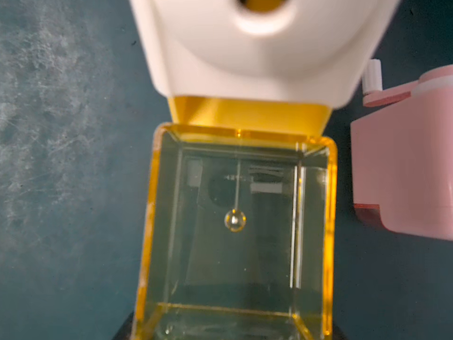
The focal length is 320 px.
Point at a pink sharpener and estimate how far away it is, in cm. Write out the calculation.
Location: (443, 152)
Endpoints: (445, 239), (452, 65)
Apparent span = √((452 - 445)² + (239 - 65)²) = 174 px
Real span ≈ 7.8 cm
Distance from the camera = focal length · real span / apparent span = 320 · 7.8 / 174 = 14.3 cm
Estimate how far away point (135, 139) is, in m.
0.193
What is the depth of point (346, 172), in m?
0.217
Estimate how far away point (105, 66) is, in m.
0.195
